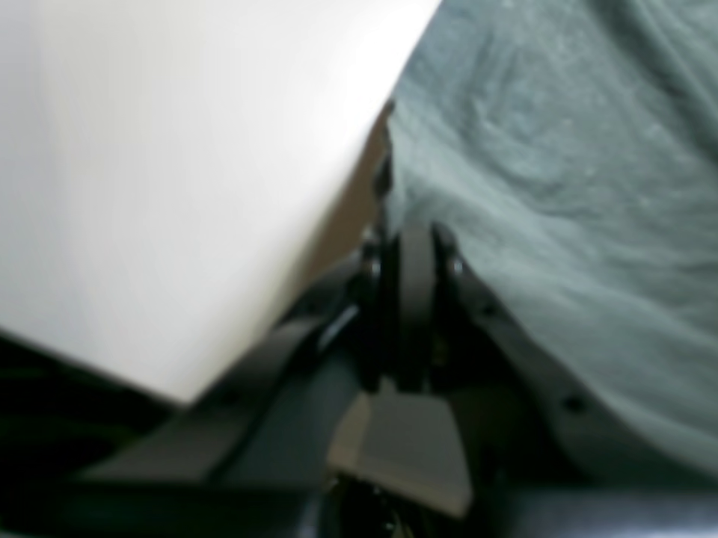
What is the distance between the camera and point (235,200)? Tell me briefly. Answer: Somewhere near 18.7 cm.
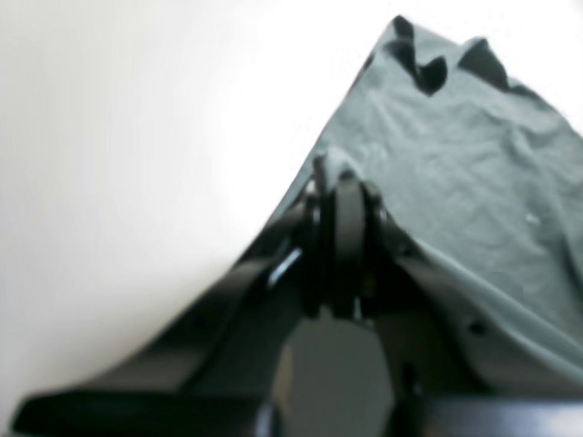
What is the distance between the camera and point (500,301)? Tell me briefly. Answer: Somewhere near 27.2 cm.
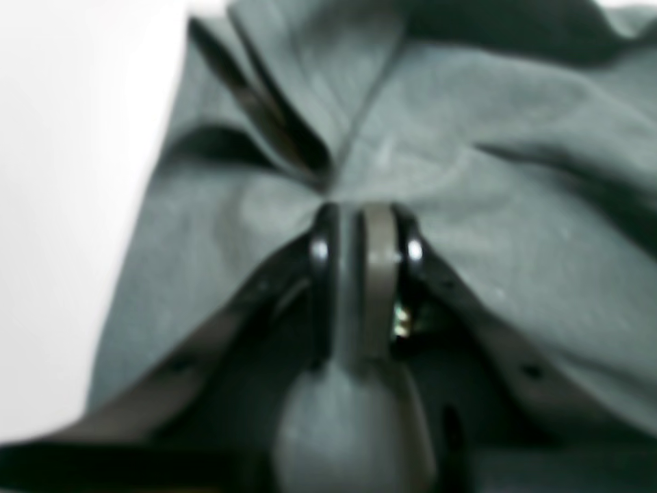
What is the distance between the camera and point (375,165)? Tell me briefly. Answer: Somewhere near 12.5 cm.
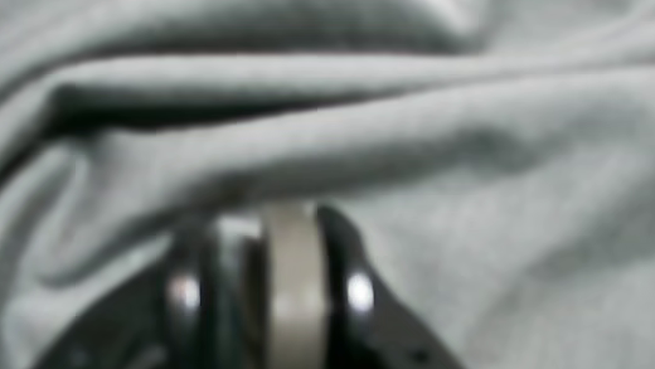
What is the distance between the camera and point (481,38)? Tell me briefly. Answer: Somewhere near 13.6 cm.
